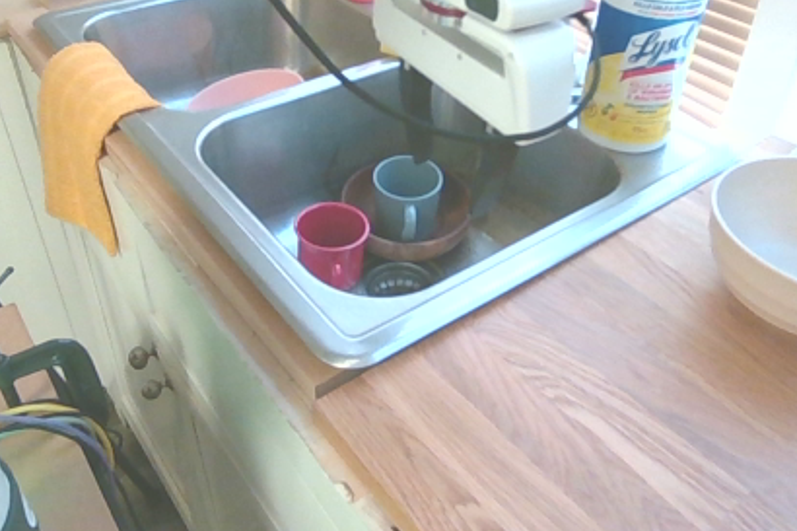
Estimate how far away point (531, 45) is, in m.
0.462
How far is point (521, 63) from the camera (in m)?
0.464
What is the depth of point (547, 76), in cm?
47.2
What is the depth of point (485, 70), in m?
0.509
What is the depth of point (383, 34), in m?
0.615
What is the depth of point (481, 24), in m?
0.481
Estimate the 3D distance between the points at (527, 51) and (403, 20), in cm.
14.7
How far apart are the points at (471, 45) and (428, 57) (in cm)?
5.3
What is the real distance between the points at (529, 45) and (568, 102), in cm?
5.4
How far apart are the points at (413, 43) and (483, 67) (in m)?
0.086
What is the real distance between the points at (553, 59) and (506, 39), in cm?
3.2
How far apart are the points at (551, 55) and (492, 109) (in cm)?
6.1
